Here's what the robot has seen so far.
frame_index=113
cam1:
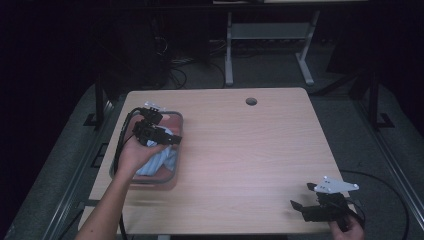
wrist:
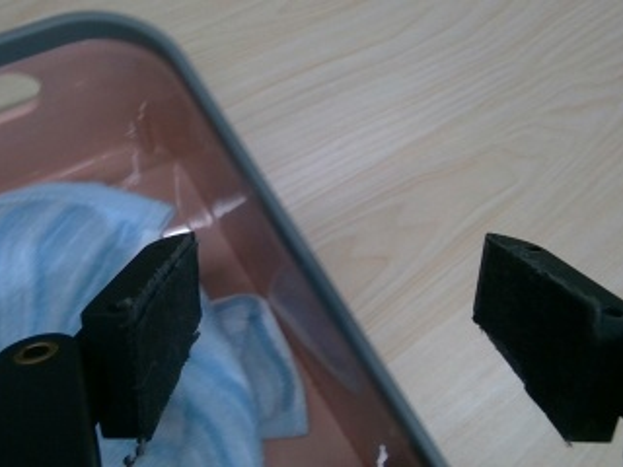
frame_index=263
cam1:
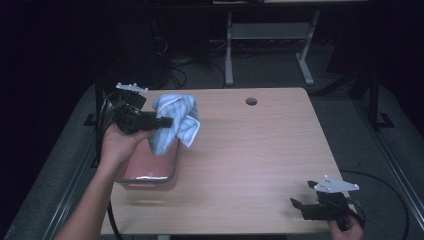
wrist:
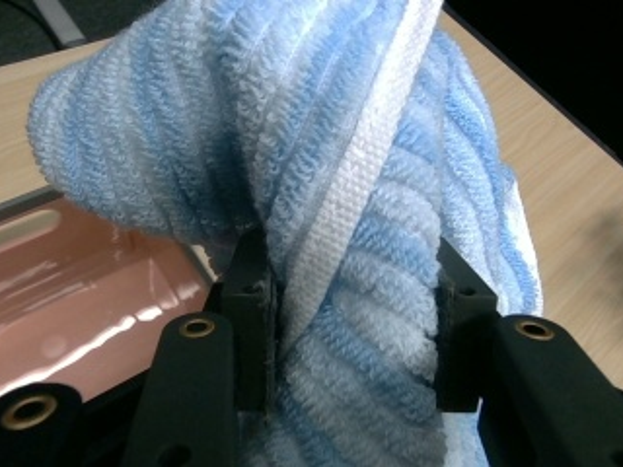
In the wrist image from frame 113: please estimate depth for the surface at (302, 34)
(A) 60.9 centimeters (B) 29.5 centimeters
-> (B)
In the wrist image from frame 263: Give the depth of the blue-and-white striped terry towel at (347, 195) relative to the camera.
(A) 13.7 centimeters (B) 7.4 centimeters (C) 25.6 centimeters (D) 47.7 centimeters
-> (B)
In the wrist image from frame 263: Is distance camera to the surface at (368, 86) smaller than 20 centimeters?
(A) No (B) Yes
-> (B)
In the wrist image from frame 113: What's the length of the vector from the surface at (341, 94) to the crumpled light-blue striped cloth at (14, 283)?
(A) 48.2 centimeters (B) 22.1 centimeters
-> (B)
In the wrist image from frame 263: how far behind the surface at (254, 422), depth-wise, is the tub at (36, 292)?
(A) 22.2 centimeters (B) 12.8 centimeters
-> (A)
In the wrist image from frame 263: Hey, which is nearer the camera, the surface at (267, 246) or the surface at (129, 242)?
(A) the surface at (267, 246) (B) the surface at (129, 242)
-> (A)
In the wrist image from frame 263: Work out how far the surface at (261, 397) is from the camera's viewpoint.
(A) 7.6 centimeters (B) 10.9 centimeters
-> (A)
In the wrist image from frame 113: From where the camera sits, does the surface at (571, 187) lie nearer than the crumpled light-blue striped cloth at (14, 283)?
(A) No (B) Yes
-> (A)
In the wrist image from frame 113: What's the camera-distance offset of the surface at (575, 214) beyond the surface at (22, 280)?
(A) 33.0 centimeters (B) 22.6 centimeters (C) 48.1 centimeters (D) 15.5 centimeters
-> (D)
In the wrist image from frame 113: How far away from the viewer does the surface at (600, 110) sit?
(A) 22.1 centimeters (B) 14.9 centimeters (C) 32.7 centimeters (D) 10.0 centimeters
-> (C)
